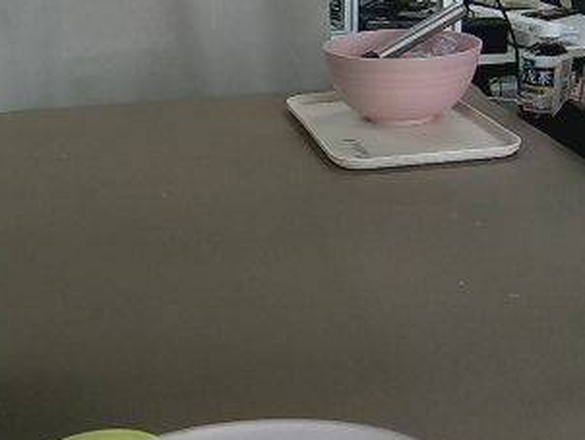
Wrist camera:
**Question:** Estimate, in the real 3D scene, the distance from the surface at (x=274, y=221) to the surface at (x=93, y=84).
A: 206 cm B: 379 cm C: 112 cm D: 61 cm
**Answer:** C: 112 cm

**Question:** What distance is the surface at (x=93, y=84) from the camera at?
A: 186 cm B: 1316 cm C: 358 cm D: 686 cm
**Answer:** A: 186 cm

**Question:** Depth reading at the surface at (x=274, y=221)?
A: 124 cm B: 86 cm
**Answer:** B: 86 cm

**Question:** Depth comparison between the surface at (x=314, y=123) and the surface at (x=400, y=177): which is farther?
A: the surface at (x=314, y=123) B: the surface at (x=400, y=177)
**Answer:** A: the surface at (x=314, y=123)

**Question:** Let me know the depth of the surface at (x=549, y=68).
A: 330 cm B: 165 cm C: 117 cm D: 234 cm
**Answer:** C: 117 cm

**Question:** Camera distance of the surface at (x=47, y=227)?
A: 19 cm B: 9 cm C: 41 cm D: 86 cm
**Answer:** D: 86 cm

